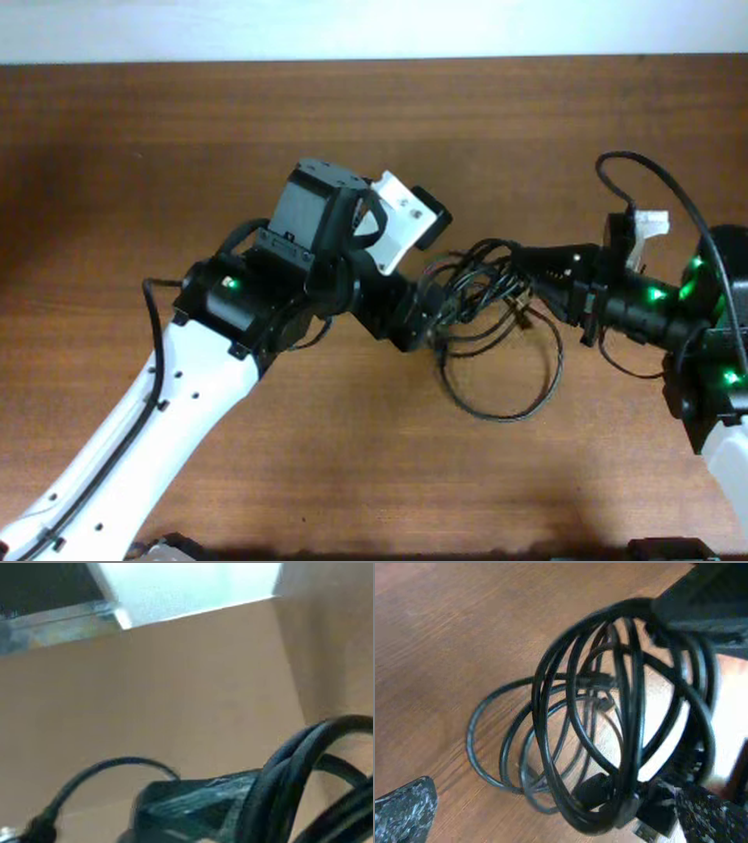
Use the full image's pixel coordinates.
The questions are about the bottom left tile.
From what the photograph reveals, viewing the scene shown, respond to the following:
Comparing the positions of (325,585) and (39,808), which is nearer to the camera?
(325,585)

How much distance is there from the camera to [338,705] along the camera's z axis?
726 mm

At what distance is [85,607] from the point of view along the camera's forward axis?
3.573ft

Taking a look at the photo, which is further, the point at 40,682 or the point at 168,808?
the point at 40,682

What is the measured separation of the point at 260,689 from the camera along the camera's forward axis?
993mm

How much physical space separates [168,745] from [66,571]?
1.619ft

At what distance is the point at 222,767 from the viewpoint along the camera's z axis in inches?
38.08

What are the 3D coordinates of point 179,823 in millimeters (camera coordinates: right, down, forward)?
(-3, 69, 240)

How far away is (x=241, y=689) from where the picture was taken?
0.998m

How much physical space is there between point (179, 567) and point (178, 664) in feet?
0.807

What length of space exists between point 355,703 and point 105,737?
1.943ft

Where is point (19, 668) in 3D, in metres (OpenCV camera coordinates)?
(-0.385, -0.080, 1.078)

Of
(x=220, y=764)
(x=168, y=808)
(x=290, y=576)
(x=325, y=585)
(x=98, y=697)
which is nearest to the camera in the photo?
(x=168, y=808)

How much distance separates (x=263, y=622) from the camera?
3.393ft

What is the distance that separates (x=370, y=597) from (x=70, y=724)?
0.741 m

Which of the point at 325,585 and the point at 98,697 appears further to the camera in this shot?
the point at 98,697

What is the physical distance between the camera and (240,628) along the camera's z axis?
1036mm

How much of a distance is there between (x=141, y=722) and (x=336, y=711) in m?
0.462

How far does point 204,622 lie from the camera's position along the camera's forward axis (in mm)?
1049

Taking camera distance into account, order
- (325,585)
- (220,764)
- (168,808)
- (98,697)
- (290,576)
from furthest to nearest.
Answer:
(98,697)
(220,764)
(290,576)
(325,585)
(168,808)

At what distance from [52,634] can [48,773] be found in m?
0.344

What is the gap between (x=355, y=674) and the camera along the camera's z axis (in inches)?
24.65

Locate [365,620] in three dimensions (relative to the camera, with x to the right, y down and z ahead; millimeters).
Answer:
(247, -115, 553)
